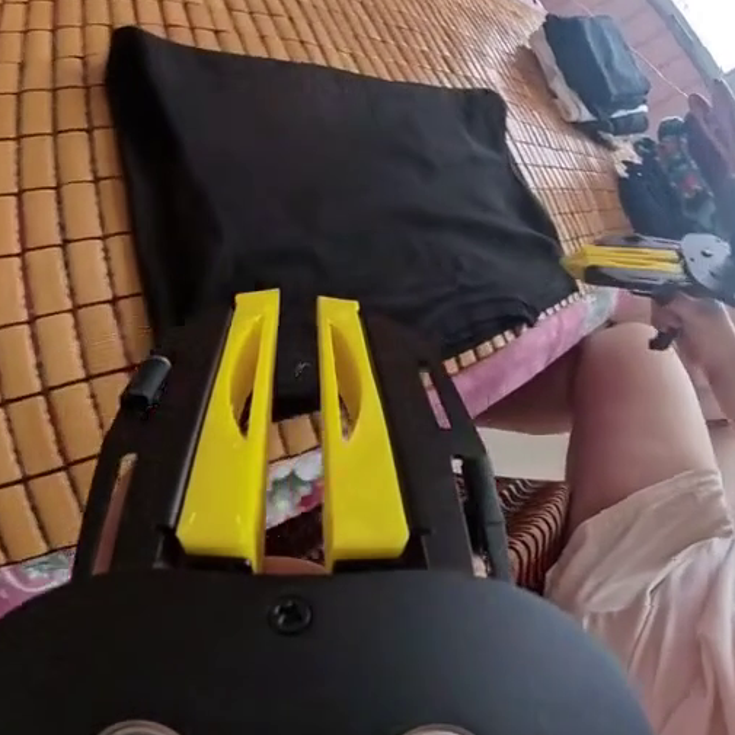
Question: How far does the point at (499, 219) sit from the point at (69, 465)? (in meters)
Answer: Around 0.442 m, point to point.

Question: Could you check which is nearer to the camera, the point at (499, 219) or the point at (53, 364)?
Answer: the point at (53, 364)

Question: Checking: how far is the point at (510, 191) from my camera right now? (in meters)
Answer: 0.453 m.

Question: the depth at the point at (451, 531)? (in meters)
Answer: Roughly 0.069 m from the viewpoint.

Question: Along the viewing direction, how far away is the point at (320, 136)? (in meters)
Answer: Close to 0.301 m.

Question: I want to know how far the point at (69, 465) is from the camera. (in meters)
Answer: 0.170 m.

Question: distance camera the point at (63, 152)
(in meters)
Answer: It's 0.179 m away.

